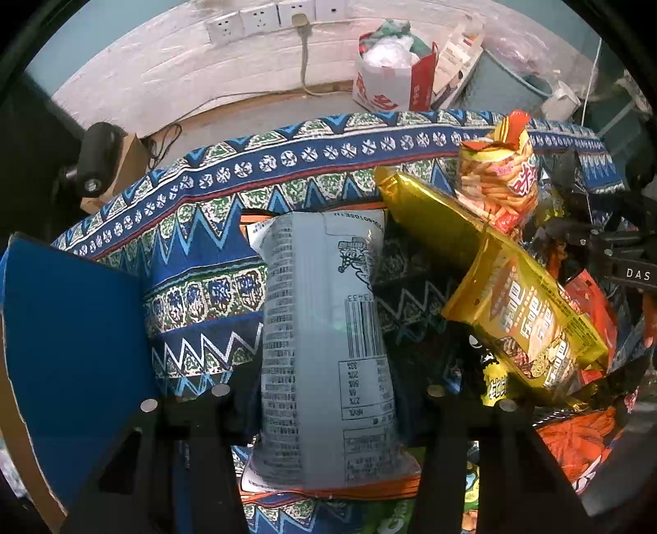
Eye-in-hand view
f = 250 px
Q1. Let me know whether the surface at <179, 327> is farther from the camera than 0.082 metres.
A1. Yep.

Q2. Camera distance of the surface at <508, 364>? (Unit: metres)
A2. Roughly 0.092 metres.

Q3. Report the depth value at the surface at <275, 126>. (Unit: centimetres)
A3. Roughly 59.8 centimetres.

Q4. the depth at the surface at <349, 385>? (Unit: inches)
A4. Roughly 3.2 inches.

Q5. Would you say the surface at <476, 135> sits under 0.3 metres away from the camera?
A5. Yep.

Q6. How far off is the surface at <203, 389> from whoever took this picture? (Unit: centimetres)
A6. Roughly 12.6 centimetres.

